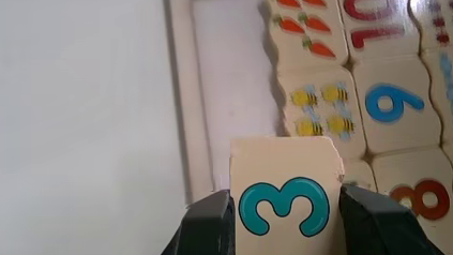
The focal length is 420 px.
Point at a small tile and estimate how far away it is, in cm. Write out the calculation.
Position in the image: (401, 119)
Endpoints: (389, 60), (406, 147)
Span in pixels = sqrt((406 - 389)^2 + (147 - 60)^2) = 89 px
True span: about 3.4 cm
Distance = focal length * true span / span in pixels = 420 * 3.4 / 89 = 16.0 cm
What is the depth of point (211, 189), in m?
0.151
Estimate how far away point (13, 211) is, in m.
0.151
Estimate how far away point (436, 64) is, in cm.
15.9
